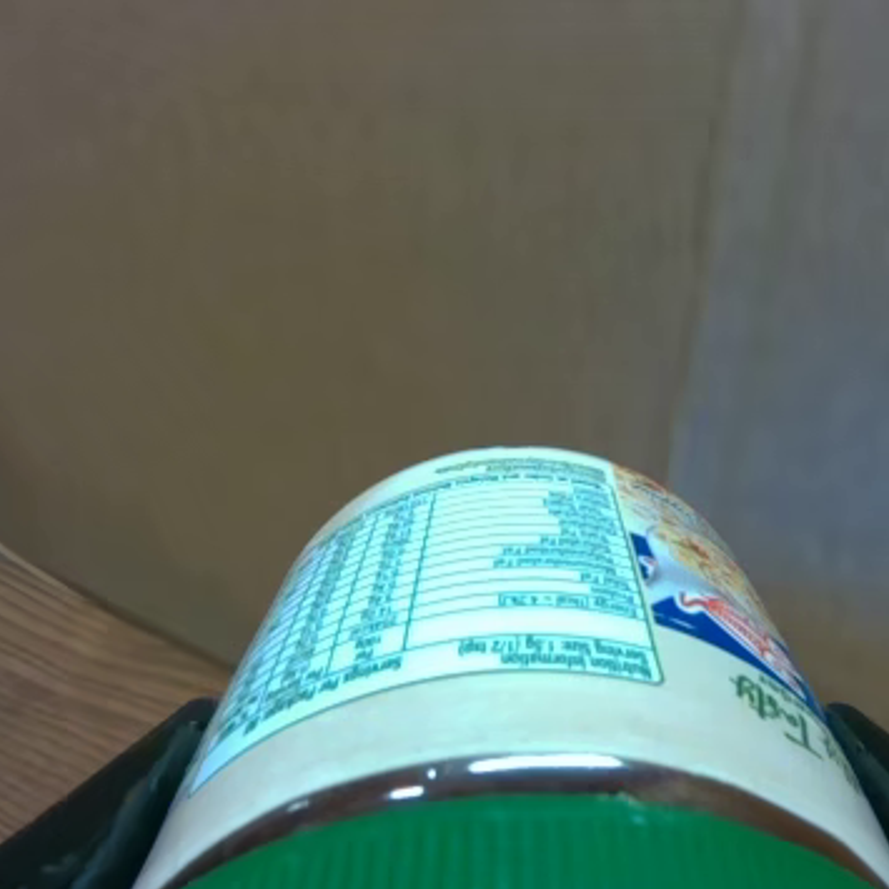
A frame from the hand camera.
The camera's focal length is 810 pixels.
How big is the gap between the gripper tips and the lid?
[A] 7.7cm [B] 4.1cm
B

